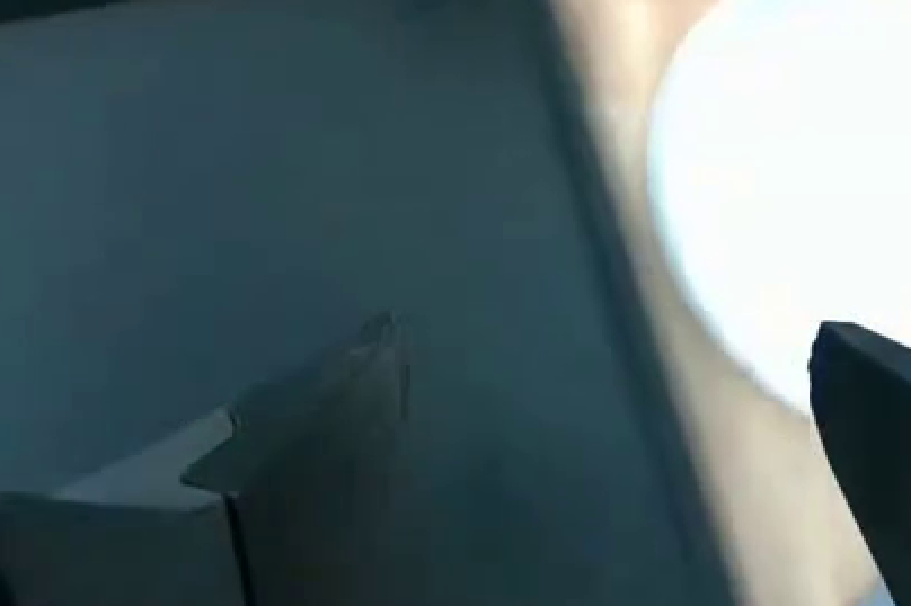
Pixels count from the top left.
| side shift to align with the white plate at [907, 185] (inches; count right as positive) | 8 |
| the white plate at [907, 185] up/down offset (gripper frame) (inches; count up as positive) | -3 |
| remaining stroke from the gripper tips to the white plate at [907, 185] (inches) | 13 |
